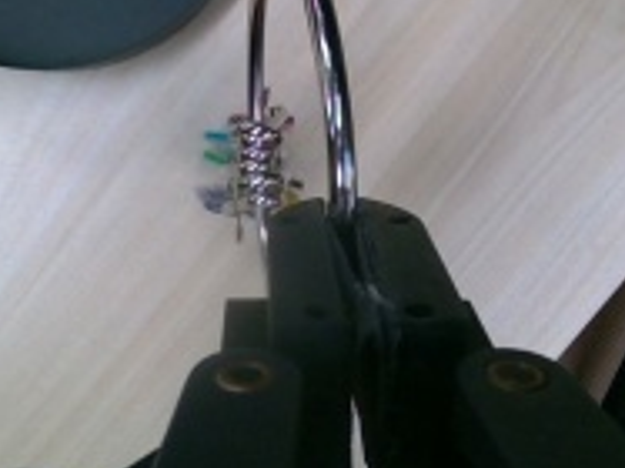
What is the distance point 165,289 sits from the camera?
0.938ft

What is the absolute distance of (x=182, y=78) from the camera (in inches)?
10.69

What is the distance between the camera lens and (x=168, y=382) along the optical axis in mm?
293

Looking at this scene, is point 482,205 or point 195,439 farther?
point 482,205

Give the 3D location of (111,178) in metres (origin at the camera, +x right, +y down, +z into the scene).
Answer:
(-0.078, -0.021, 0.275)

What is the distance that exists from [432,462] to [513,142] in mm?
226

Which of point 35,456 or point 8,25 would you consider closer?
point 8,25

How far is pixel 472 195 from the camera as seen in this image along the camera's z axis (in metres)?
0.293

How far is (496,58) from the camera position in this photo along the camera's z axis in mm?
284

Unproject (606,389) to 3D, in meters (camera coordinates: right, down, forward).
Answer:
(0.145, 0.077, 0.370)

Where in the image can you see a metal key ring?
[299, 65]

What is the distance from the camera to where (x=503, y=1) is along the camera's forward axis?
28.1 centimetres

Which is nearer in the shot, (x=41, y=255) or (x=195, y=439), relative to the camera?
(x=195, y=439)

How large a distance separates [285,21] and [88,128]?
8.5 centimetres

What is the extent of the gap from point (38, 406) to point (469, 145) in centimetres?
20.2

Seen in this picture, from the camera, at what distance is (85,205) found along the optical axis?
276mm

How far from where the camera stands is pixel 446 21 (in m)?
0.280

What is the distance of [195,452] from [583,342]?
13.51 inches
